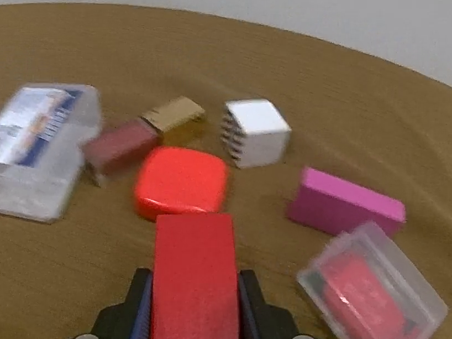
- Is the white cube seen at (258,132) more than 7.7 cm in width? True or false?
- False
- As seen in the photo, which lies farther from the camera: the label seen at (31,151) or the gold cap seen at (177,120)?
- The gold cap
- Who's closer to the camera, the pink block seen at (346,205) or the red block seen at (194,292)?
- The red block
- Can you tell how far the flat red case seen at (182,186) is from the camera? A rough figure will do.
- About 18 cm
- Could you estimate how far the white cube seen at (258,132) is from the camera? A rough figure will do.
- About 20 cm
